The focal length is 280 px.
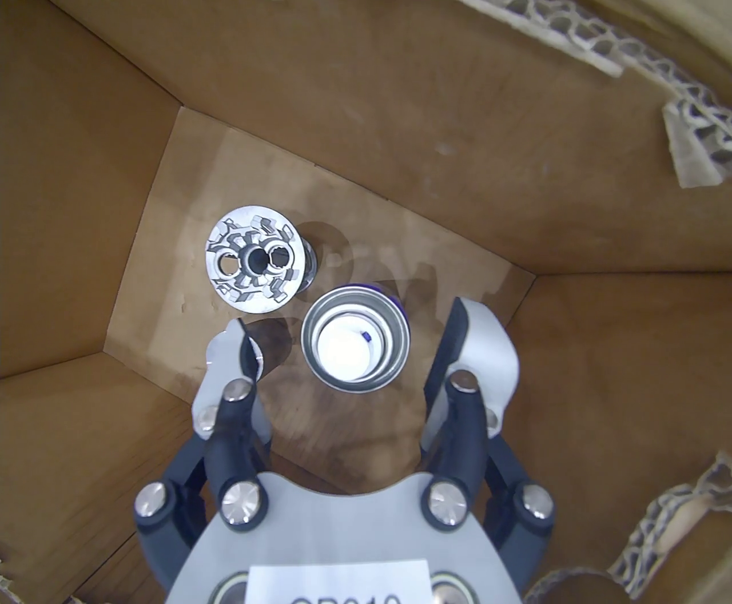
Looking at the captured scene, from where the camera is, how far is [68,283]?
0.18 m

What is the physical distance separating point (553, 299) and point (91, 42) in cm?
29.7

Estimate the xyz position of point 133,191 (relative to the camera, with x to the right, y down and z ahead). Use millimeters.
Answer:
(-169, -85, 200)

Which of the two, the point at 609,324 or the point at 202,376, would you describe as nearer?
the point at 609,324

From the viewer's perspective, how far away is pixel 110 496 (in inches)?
5.84

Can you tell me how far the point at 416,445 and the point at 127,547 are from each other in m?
0.18

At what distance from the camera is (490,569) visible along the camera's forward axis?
0.05 metres

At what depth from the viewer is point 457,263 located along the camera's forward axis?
0.637 feet

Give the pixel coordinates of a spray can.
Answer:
(356, 342)

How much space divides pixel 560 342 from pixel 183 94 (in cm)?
27.9

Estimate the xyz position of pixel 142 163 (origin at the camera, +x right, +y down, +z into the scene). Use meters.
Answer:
(-0.160, -0.105, 0.196)

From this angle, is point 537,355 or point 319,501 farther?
point 537,355

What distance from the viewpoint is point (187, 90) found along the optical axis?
164 millimetres

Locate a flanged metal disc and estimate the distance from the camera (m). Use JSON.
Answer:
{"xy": [257, 267], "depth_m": 0.156}

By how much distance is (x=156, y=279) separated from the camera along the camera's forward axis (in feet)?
0.73

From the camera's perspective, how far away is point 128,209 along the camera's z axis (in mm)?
203

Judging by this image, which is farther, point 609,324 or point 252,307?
point 252,307

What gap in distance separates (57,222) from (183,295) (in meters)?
0.09

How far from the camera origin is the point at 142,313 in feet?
0.75
